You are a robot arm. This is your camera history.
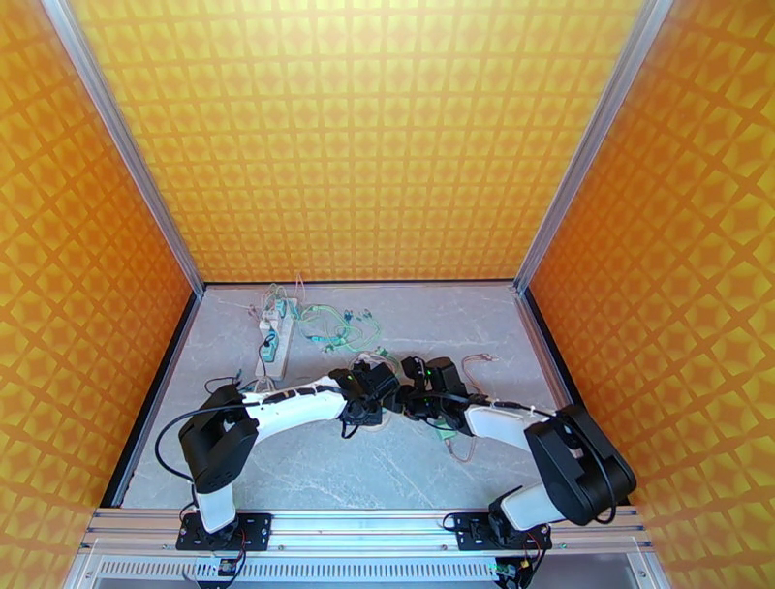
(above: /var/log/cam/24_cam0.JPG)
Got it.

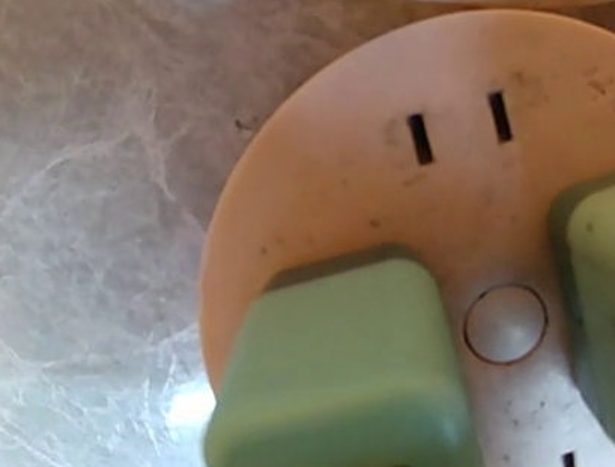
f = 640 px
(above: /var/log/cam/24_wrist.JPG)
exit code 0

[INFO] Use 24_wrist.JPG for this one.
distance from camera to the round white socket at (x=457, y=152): 92 millimetres.
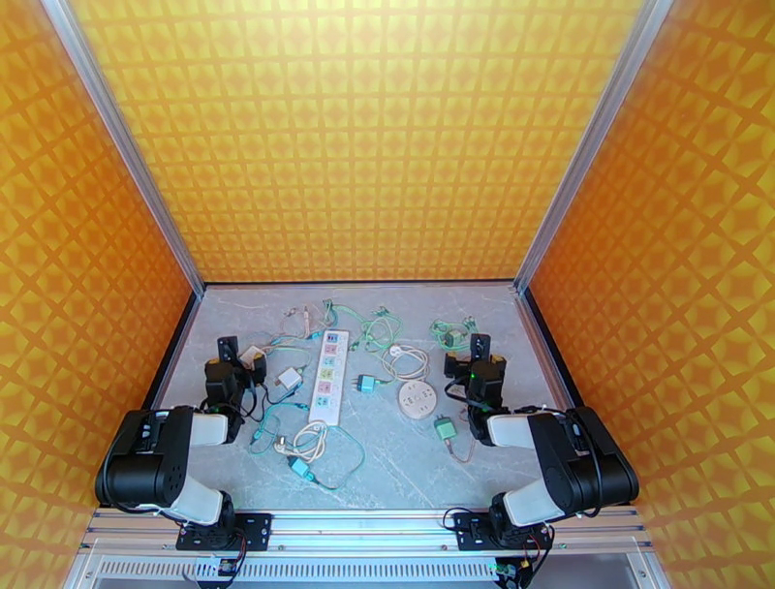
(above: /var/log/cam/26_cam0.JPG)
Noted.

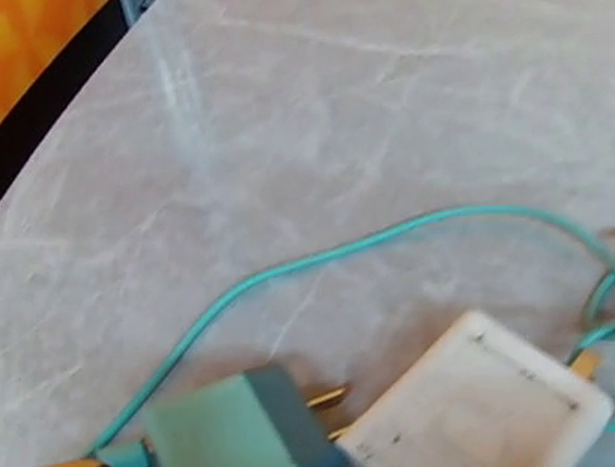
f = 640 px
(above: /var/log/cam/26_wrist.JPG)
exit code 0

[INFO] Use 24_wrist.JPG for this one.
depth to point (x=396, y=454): 58 millimetres.
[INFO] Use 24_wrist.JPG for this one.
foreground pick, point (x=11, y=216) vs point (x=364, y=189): Point (x=364, y=189).
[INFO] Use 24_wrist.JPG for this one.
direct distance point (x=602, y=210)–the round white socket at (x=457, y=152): 24 millimetres.
